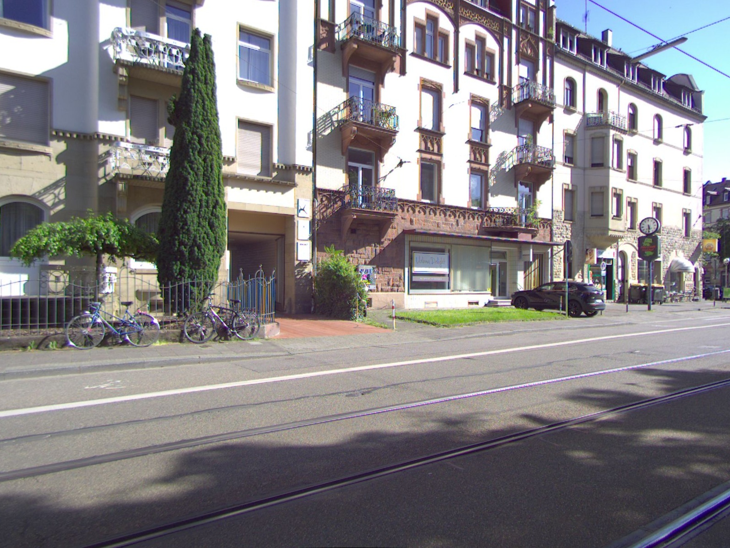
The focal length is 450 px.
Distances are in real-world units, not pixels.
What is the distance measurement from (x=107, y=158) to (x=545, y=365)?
14.0 metres

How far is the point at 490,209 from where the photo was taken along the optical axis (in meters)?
24.9

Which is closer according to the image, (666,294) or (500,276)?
(500,276)

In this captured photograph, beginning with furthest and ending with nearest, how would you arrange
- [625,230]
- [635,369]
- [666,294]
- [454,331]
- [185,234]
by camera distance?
[666,294], [625,230], [454,331], [185,234], [635,369]

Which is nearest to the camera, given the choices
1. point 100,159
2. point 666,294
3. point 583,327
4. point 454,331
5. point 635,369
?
point 635,369

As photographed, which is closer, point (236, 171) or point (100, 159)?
point (100, 159)

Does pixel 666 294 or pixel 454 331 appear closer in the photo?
pixel 454 331

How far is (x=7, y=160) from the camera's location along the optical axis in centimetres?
1325

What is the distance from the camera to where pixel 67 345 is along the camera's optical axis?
8918mm

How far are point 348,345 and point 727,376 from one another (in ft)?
22.9

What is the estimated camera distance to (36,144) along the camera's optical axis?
13.6 m

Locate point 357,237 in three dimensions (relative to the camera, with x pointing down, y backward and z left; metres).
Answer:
(-1.56, -20.14, 0.31)

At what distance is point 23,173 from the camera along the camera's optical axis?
13.5m

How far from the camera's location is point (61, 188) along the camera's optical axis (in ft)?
46.0

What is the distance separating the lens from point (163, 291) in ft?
35.4

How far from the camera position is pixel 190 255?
10.8 m

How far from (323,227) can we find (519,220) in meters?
13.4

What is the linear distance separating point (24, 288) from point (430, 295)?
16452 millimetres

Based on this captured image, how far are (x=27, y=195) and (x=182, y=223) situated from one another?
6.92 m

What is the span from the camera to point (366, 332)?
41.1 ft

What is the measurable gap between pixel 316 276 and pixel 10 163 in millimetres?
10506

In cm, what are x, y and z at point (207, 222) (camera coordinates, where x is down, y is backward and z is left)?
(-123, -1108, 391)

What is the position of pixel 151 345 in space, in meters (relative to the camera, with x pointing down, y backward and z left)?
(1.44, -9.35, 4.49)
